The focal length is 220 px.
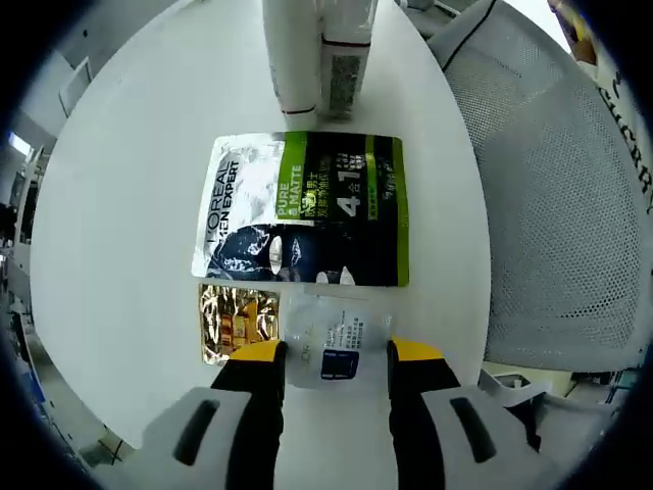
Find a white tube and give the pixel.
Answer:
(291,56)

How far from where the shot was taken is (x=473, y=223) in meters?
0.156

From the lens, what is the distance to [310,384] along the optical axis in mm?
117

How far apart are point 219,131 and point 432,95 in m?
0.220

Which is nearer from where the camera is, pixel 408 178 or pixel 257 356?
pixel 257 356

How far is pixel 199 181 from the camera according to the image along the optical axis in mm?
149

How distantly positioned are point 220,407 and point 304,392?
4.04 inches

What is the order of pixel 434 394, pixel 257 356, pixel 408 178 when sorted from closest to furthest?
pixel 434 394, pixel 257 356, pixel 408 178

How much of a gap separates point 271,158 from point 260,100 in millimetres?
76

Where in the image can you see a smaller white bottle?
[345, 56]

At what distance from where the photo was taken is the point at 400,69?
179mm

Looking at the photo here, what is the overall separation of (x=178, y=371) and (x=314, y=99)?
0.782 ft

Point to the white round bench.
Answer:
[133,184]

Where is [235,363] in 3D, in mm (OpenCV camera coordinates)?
(-41, 50, 74)

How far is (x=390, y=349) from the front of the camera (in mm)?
97

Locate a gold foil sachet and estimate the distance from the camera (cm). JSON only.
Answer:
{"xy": [237, 322], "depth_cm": 13.6}

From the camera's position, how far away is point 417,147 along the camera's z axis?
0.533 feet

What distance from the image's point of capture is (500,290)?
15.5cm

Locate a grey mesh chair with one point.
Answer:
[556, 204]

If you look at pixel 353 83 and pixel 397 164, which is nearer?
pixel 353 83

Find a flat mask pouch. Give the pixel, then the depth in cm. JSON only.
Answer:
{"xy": [306, 209], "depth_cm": 14.6}

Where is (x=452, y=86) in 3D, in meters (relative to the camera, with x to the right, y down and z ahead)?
(0.152, -0.199, 0.184)

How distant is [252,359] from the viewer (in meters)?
0.079
